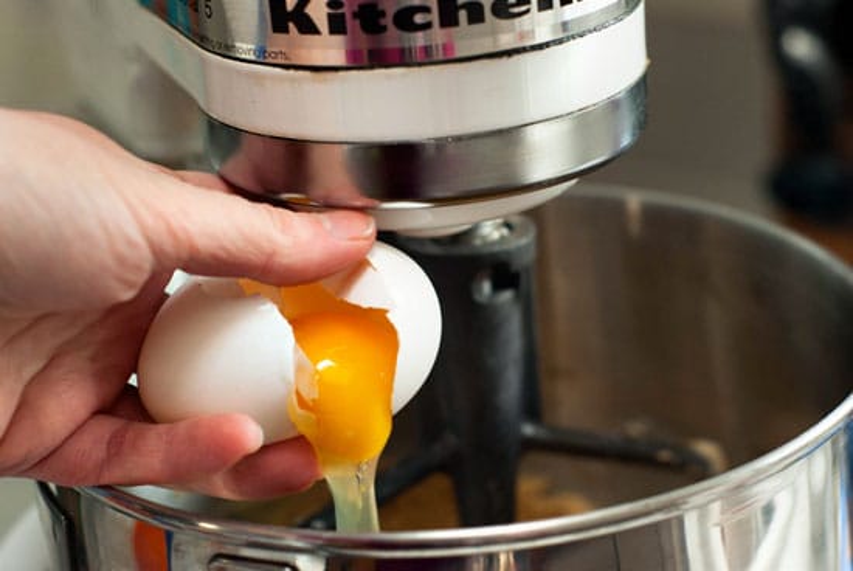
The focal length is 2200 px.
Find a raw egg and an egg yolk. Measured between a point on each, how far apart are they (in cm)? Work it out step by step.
Raw egg: at (301, 360), depth ≈ 48.7 cm
Egg yolk: at (340, 373), depth ≈ 48.3 cm
Offset across the image ≈ 0.9 cm
Depth offset = 48.7 - 48.3 = 0.4 cm
Distance = √(offset across the image² + depth offset²) = √(0.9² + 0.4²) = 1.0 cm
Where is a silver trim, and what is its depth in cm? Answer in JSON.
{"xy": [428, 162], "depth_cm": 47.2}
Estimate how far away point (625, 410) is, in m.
0.658
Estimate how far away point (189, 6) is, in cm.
49.3
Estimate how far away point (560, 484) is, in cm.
63.6
